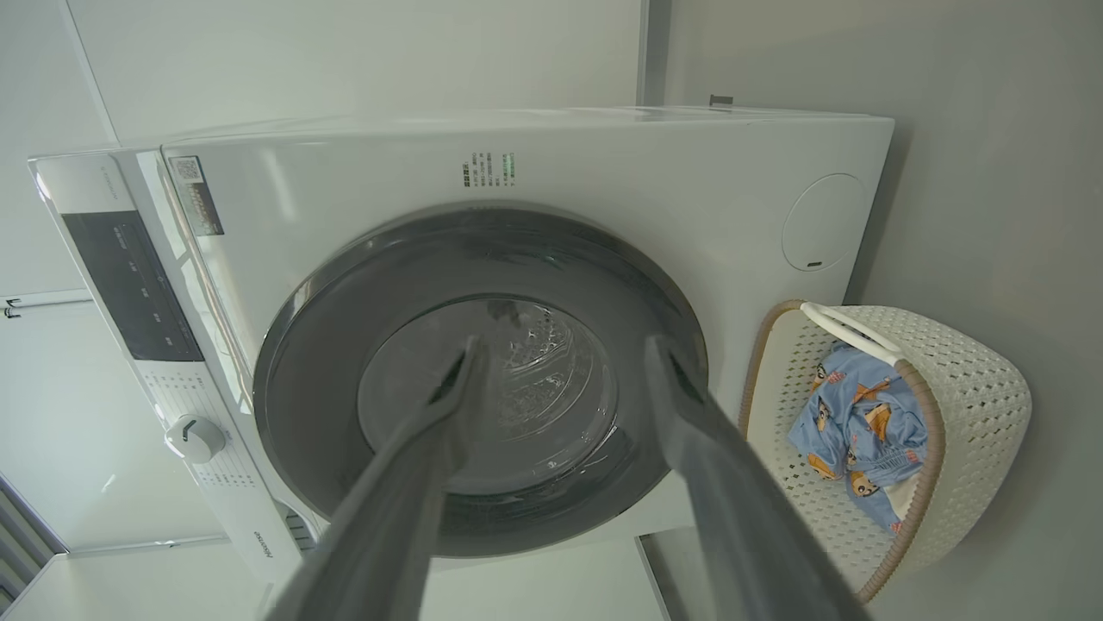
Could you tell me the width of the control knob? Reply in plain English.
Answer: 5.3 cm wide.
